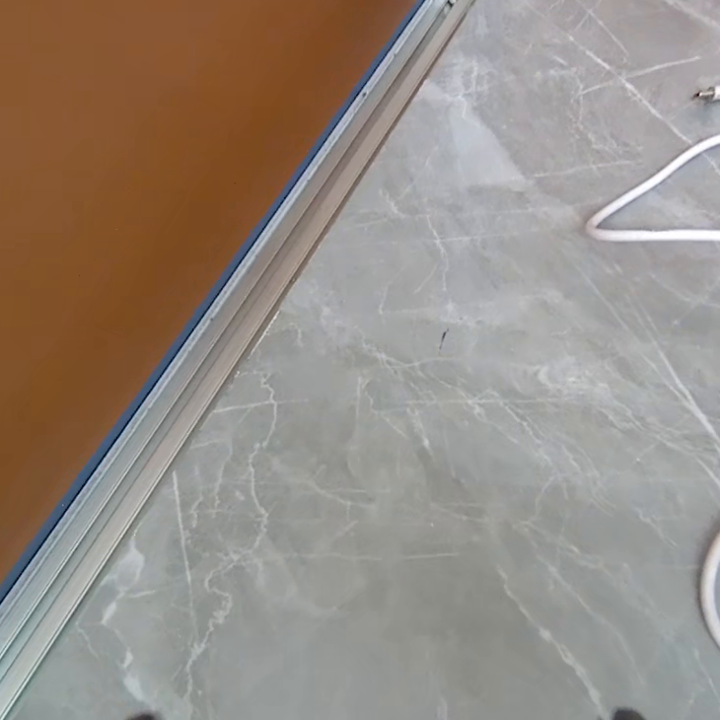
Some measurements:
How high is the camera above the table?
Approximately 22.7 cm.
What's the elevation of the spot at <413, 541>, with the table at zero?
Approximately 0.0 cm.
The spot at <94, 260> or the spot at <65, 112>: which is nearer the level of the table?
The spot at <94, 260>.
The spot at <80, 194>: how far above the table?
Approximately 6.7 cm.
